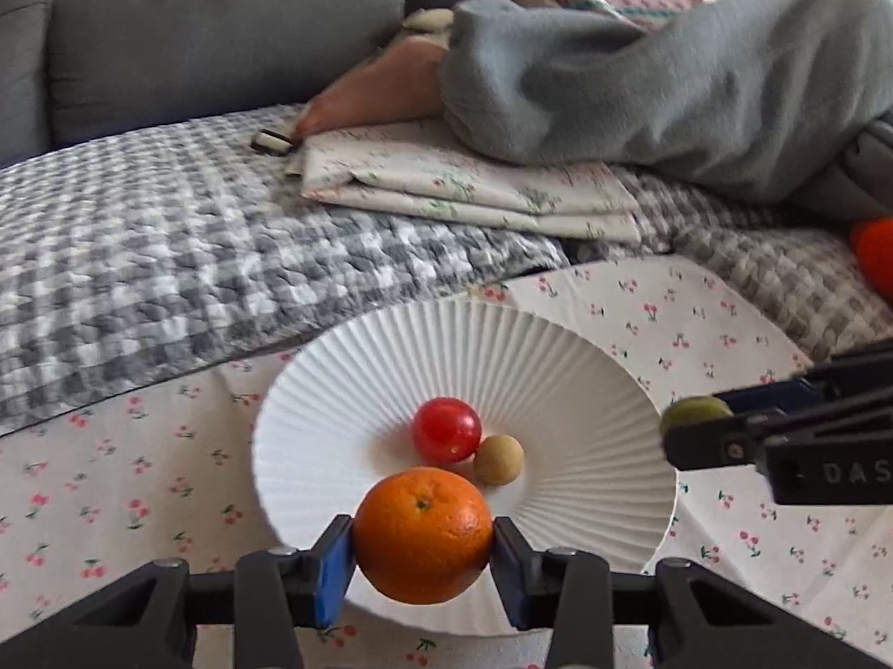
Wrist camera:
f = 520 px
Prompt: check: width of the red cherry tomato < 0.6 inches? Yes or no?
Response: no

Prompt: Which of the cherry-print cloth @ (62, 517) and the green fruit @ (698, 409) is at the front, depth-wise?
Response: Pretty sure it's the green fruit.

